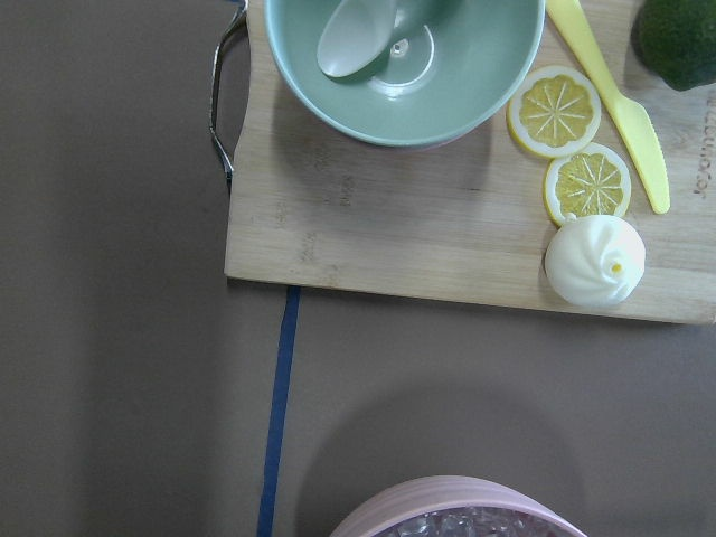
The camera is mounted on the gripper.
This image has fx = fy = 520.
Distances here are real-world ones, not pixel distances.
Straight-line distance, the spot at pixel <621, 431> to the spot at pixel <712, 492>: 8.3 centimeters.
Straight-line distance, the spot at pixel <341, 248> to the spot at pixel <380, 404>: 10.8 centimeters.
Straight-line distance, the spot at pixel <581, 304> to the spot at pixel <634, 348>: 6.9 centimeters.
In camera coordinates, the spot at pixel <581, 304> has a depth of 32.1 centimeters.
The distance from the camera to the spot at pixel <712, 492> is 36.3 centimeters.
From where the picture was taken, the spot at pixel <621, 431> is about 35.6 centimeters away.
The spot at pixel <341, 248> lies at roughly 32.8 centimeters from the camera.
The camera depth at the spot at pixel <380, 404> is 34.6 centimeters.
